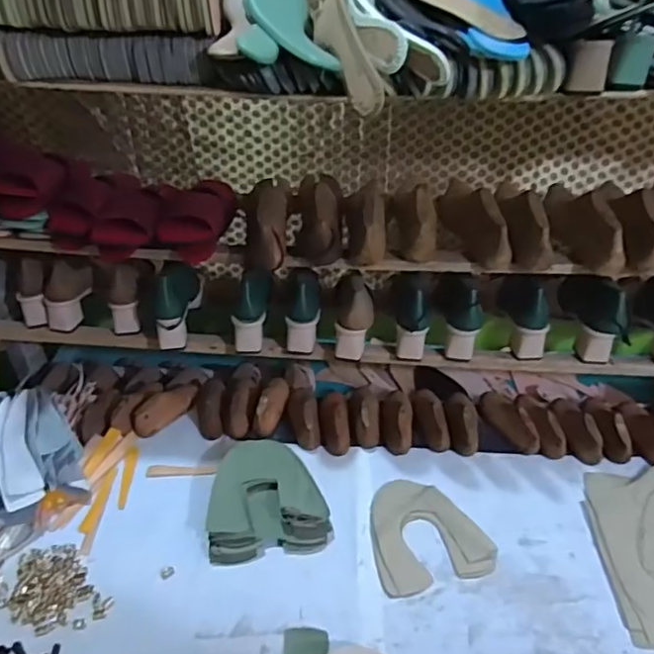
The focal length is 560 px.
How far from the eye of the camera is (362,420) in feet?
3.12

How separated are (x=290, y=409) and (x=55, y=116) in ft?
2.47

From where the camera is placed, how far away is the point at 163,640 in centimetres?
70.6

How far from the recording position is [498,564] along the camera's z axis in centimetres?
80.6

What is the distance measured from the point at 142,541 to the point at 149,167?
29.22 inches

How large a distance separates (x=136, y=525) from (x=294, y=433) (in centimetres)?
28.7

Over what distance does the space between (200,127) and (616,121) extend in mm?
798

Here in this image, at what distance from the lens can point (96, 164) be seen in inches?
44.62

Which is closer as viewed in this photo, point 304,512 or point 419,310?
point 304,512

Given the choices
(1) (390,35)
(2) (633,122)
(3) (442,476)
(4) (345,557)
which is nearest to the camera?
(1) (390,35)

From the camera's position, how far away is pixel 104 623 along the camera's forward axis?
2.366ft

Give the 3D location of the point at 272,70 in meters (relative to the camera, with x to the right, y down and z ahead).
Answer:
(-0.068, -0.317, 0.688)

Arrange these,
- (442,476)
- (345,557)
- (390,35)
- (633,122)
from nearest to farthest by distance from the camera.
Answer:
(390,35) < (345,557) < (442,476) < (633,122)

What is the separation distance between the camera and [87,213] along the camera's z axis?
86.3cm

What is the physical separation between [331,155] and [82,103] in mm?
507

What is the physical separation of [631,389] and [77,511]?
1.12m

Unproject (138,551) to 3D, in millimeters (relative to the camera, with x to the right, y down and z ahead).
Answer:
(-270, 320, 800)

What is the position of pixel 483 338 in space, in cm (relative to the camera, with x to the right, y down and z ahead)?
(37.8, 2.8, 139.5)

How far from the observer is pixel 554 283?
1062 mm

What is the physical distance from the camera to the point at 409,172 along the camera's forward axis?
114.6 cm

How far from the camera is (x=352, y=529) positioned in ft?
2.75

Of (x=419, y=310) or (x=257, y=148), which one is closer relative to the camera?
(x=419, y=310)

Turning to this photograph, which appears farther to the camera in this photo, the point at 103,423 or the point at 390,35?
the point at 103,423
